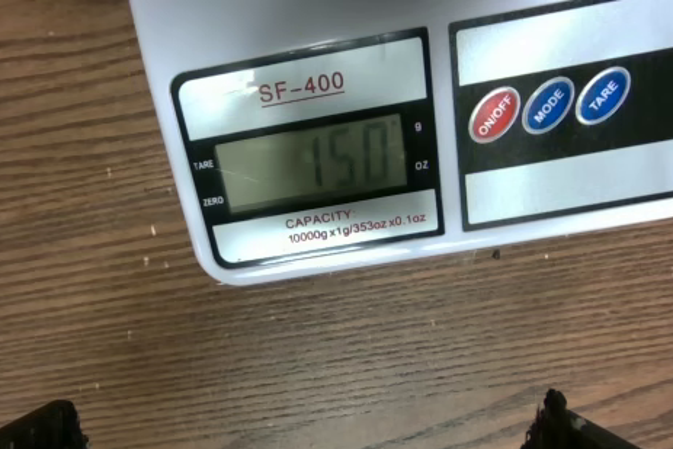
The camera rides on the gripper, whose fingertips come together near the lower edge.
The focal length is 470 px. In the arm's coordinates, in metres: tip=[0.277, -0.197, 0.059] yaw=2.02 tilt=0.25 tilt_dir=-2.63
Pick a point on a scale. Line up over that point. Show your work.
Scale: pixel (396, 130)
Going straight down, the gripper lands at: (316, 320)
Gap right in the image ≈ 0.021 m
Gap up in the image ≈ 0.062 m
Image right, in the arm's axes = (cos(yaw), sin(yaw)) = (cos(2.02), sin(2.02)) = (-0.434, 0.901)
Image up, in the arm's axes = (-sin(yaw), cos(yaw)) = (-0.901, -0.434)
Move = gap right × image right + gap up × image up = 0.021 × (-0.434, 0.901) + 0.062 × (-0.901, -0.434) = (-0.065, -0.008) m
Target = tip + move = (0.277, -0.197) + (-0.065, -0.008) = (0.212, -0.205) m
Length of the move = √((-0.065)² + (-0.008)²) = 0.065 m
Already lined up (within 0.02 m)? 0.065 ≥ 0.02, so no
